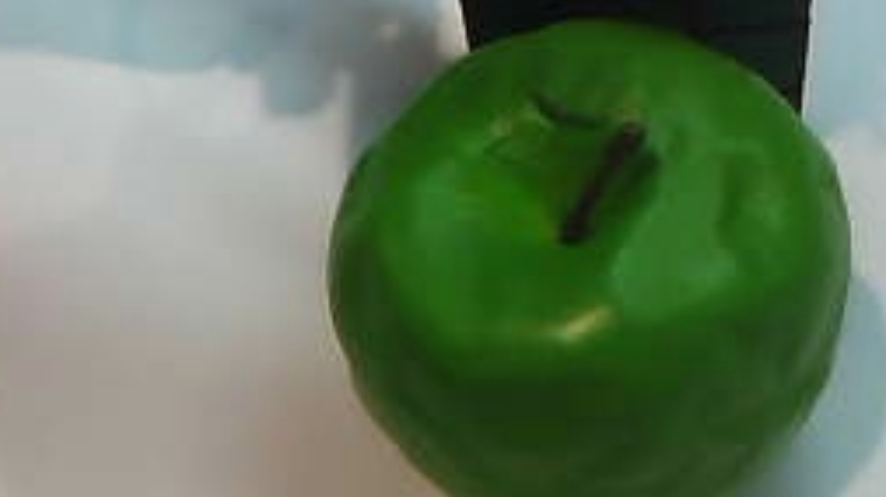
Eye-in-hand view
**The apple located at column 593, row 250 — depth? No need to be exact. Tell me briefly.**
Depth: 0.23 m.

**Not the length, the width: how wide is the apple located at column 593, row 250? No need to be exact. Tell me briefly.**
My estimate is 0.08 m.

